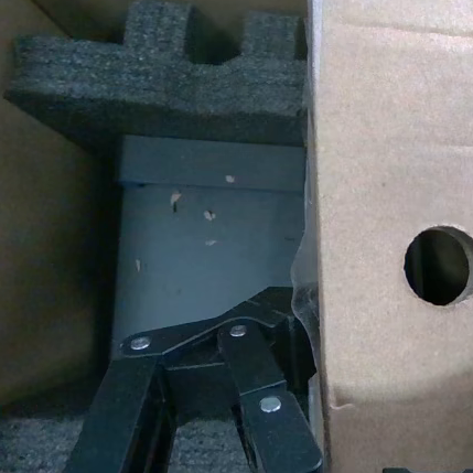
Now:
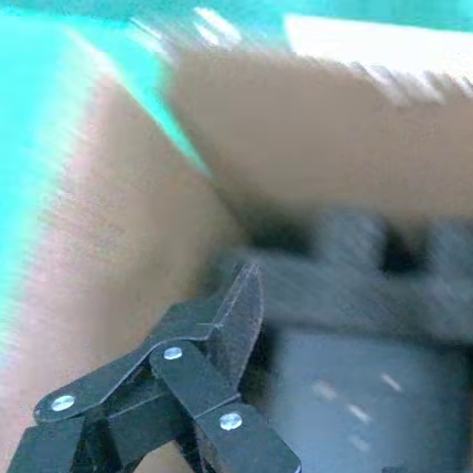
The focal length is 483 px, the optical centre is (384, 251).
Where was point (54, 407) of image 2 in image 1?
on the gripper
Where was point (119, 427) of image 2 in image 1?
on the gripper
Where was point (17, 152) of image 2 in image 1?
out of view
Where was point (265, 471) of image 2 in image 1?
on the gripper
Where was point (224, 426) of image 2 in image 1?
on the gripper
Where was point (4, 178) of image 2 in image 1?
out of view
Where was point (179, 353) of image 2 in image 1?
on the gripper
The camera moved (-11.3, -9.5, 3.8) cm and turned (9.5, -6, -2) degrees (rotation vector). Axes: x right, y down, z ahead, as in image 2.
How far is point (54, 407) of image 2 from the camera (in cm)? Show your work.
Same point in image 1: it moves with the camera, so can't triangulate
Depth: about 8.7 cm
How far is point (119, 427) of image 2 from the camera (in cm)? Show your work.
Same point in image 1: it moves with the camera, so can't triangulate
Depth: about 9.1 cm
